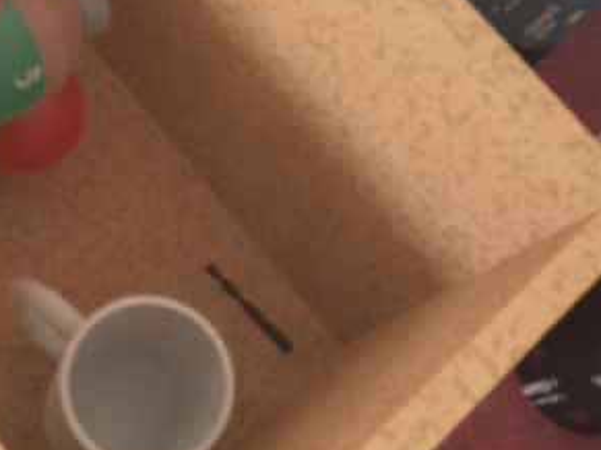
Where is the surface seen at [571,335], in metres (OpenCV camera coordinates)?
(0.128, 0.052, 0.446)

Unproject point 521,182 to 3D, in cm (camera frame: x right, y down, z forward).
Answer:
(7.0, -1.4, 29.6)

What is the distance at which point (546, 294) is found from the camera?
0.838ft

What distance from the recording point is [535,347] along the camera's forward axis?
47.3 cm

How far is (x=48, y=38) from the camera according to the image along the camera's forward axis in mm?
329

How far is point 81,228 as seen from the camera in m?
0.441

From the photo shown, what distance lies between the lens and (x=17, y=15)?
0.320 meters

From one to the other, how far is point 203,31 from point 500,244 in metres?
0.156

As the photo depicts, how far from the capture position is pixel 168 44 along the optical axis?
0.411m

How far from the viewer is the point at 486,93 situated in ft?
0.927

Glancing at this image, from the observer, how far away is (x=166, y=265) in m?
0.449

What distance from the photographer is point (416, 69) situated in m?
0.299

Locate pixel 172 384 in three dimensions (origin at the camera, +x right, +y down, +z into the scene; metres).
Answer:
(-0.062, 0.076, 0.427)
